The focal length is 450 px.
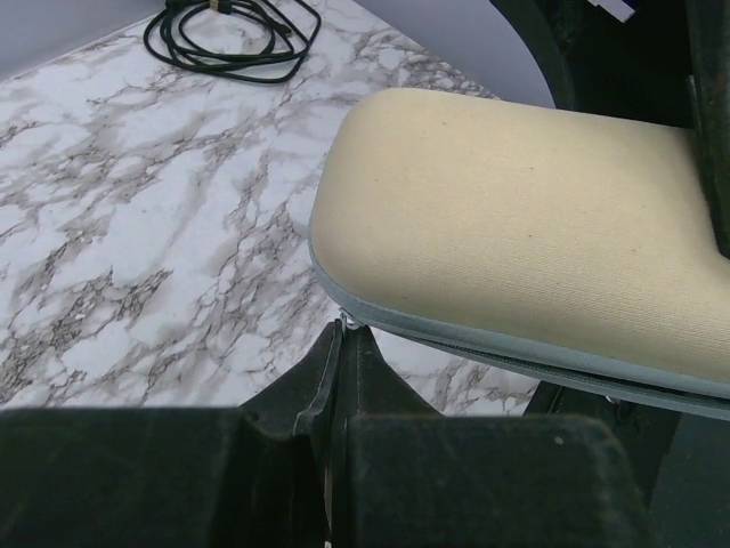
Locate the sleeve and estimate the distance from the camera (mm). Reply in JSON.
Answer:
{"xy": [513, 217], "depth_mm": 105}

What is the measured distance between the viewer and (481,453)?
0.032 metres

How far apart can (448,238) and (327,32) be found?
2.342 ft

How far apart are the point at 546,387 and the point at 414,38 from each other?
611 mm

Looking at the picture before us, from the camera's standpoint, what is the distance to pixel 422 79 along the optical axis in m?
0.698

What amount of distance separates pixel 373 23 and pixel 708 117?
75.2 cm

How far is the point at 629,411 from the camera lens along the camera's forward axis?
492 mm

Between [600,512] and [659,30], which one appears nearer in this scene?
[600,512]

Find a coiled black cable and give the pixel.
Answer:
(234, 30)

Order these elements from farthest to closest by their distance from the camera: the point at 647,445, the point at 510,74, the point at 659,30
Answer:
the point at 510,74 → the point at 647,445 → the point at 659,30

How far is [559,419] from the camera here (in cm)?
3.4

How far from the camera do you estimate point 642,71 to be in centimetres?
15.7

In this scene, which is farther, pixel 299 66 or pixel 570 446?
pixel 299 66

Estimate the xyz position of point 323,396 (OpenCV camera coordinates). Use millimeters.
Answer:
(-9, 22, 85)

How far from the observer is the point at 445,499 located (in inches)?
1.18

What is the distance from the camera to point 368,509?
0.030 meters

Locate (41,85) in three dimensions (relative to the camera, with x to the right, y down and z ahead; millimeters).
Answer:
(-396, -236, 536)

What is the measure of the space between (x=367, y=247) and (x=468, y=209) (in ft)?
0.084

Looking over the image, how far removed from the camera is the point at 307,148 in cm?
57.8
